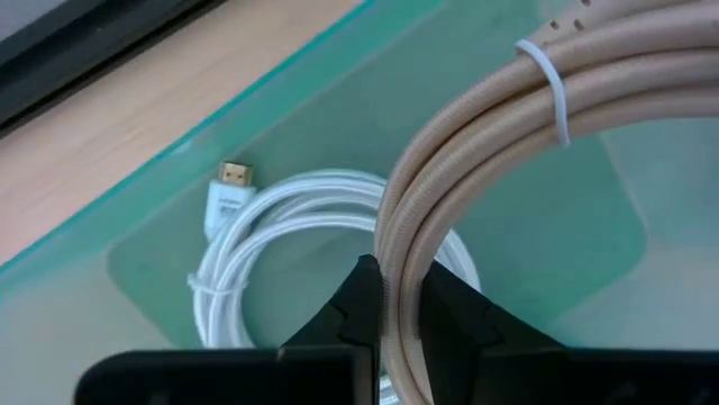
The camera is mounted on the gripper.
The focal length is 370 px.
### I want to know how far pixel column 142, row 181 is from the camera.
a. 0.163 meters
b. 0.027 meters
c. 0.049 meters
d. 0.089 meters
a

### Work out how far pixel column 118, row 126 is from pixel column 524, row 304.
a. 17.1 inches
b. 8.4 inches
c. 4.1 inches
b

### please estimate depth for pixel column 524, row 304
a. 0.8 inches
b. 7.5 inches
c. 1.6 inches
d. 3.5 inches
b

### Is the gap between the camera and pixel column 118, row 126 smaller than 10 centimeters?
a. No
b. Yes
a

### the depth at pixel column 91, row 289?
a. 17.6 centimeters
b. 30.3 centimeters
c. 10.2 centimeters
a

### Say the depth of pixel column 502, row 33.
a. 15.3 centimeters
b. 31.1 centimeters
a

